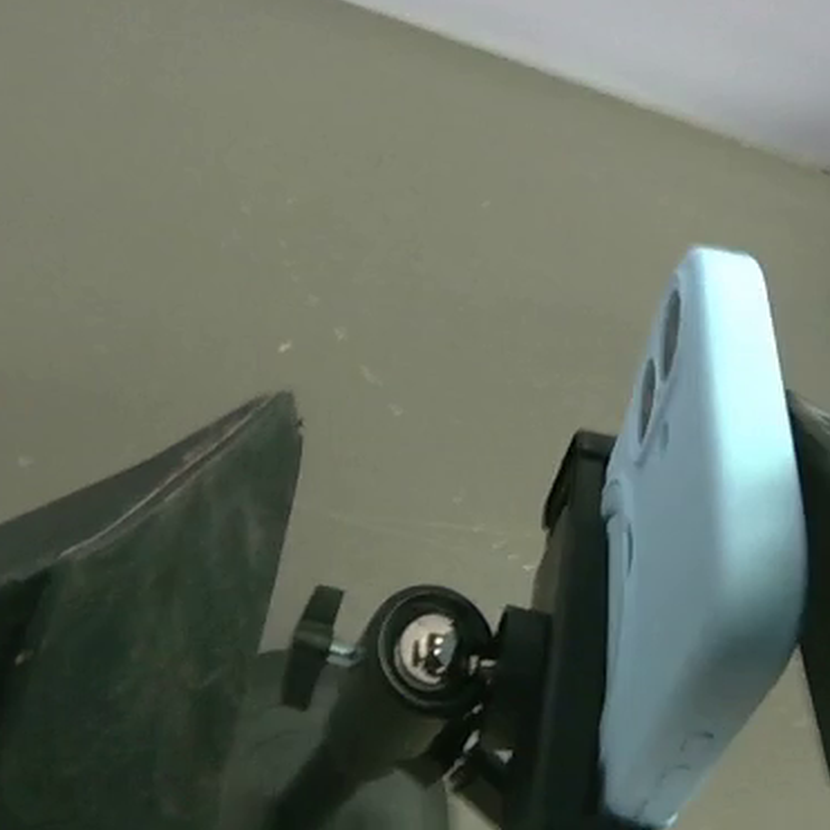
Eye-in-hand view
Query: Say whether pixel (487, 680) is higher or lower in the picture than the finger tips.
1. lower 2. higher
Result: 1
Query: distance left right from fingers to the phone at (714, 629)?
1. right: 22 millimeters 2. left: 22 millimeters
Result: 1
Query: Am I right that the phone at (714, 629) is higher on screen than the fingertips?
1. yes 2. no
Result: 2
